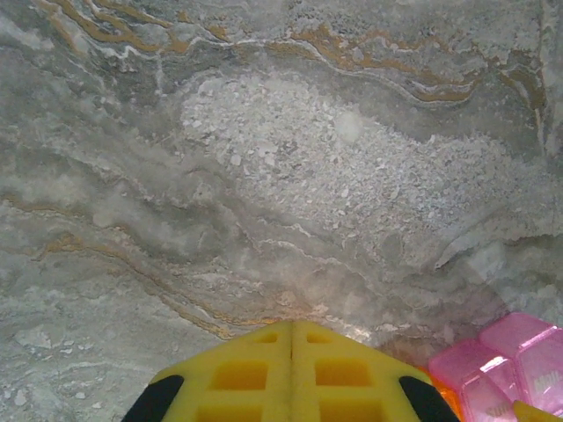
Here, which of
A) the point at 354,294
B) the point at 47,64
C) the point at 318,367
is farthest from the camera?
the point at 354,294

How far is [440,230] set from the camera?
15.4 cm

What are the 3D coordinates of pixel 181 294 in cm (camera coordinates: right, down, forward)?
(-3.9, 3.1, 12.8)

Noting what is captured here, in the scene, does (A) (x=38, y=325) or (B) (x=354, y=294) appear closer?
(A) (x=38, y=325)

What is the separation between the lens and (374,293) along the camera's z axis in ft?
0.485

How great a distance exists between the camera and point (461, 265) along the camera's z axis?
0.158 m

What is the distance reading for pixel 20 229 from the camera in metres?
0.114

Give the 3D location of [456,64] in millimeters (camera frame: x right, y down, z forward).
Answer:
(75, -65, 150)

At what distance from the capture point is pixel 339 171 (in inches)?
5.52

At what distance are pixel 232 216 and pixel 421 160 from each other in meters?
0.085

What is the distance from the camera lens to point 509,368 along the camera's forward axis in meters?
0.142

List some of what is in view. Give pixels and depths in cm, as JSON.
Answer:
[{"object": "containers", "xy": [506, 365], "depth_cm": 14.2}]

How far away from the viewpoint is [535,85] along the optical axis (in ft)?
0.529

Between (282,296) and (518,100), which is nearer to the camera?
(282,296)

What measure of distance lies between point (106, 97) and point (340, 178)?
0.091 m

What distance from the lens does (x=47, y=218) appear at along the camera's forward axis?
11.5 centimetres

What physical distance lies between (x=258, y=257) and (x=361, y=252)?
0.044 m
